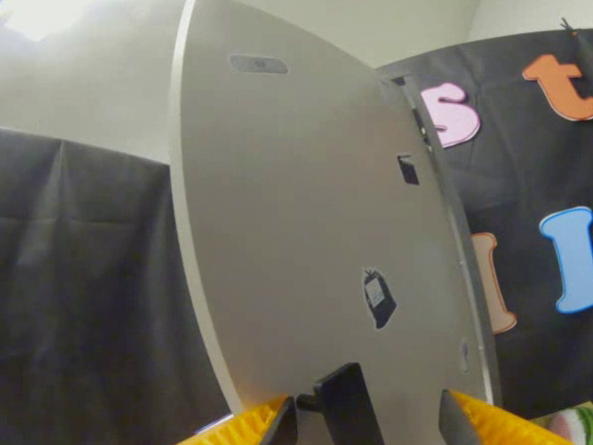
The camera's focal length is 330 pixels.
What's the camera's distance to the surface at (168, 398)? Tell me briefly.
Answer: I'd say 83.1 cm.
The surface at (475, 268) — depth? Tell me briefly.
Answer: It's about 37.3 cm away.
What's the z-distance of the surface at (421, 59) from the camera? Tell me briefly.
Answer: It's about 84.8 cm away.
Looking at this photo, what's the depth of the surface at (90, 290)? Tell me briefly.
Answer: The camera is 78.0 cm from the surface at (90, 290).
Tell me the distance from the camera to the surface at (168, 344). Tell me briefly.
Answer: Maybe 94.8 cm.
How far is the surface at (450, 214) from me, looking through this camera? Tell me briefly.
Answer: That's 38.6 cm.
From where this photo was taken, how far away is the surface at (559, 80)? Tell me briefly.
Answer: Depth: 61.6 cm.
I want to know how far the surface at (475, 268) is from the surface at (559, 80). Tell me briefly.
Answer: I'd say 77.7 cm.
